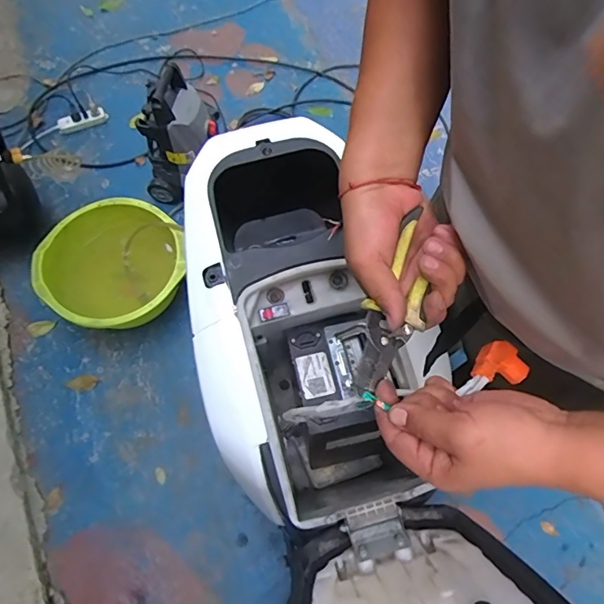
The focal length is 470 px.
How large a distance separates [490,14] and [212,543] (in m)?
1.24

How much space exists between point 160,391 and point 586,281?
1.19m

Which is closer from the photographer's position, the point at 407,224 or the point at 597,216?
the point at 597,216

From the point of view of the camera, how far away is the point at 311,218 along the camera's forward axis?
0.90m

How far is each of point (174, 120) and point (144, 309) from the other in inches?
20.25

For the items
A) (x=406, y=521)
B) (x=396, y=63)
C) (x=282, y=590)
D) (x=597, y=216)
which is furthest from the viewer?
(x=282, y=590)

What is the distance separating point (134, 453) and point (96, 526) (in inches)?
7.36

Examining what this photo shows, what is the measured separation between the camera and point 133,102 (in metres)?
1.65

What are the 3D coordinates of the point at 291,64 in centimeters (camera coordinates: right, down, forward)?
(-3.9, -90.6, 178.6)

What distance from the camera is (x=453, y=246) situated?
404mm

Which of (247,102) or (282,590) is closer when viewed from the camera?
(282,590)

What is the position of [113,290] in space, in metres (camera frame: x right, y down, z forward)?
(-0.538, -0.034, 1.335)

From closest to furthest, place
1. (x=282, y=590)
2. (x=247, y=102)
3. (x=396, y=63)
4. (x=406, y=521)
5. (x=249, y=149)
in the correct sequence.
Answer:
(x=396, y=63), (x=406, y=521), (x=249, y=149), (x=282, y=590), (x=247, y=102)

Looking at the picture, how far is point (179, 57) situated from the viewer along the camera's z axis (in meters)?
1.73

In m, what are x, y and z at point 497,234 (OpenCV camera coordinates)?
(0.141, -0.048, 0.338)

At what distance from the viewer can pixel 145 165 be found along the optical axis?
158.8cm

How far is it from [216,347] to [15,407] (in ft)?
2.67

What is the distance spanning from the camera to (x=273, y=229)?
2.929 feet

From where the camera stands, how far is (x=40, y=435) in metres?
1.21

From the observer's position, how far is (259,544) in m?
1.17

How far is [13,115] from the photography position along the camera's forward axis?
1575mm

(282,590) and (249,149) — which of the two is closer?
(249,149)

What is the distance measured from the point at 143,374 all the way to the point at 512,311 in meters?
1.13
